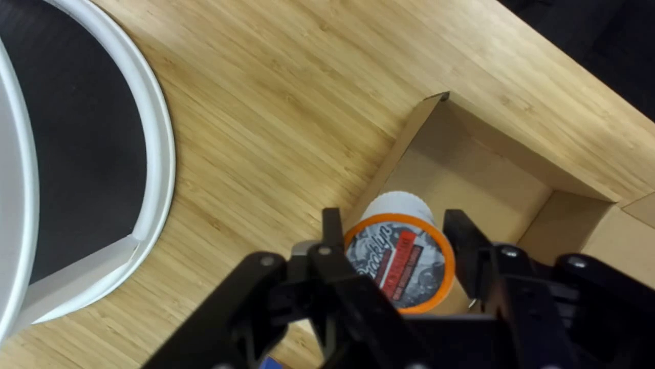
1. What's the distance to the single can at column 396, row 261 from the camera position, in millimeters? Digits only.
161
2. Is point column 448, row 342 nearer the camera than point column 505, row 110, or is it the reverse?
point column 448, row 342
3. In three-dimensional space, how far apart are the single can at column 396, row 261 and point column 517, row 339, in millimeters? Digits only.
83
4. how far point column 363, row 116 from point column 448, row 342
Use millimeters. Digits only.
261
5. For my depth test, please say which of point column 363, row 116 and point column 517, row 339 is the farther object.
point column 363, row 116
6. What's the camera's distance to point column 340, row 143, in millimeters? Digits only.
332
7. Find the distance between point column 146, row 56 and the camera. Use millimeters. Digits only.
324
